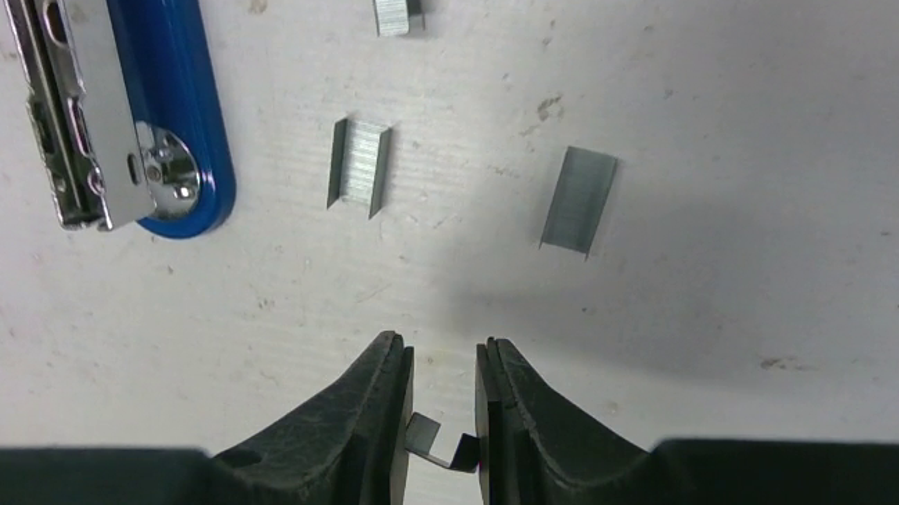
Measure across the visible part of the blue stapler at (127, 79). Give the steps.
Actual span ≈ 4.2 cm
Edge pixels: (30, 100), (210, 62)
Span in pixels = √((210 − 30)² + (100 − 62)²) = 184 px
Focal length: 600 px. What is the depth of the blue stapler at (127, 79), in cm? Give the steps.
Distance from the camera = focal length × actual span / span in pixels = 600 × 4.2 / 184 = 13.7 cm
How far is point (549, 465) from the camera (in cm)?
6.7
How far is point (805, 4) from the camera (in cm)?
12.5
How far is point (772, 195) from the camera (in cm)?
14.2
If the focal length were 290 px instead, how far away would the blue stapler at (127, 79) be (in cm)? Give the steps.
Distance from the camera = focal length × actual span / span in pixels = 290 × 4.2 / 184 = 6.6 cm
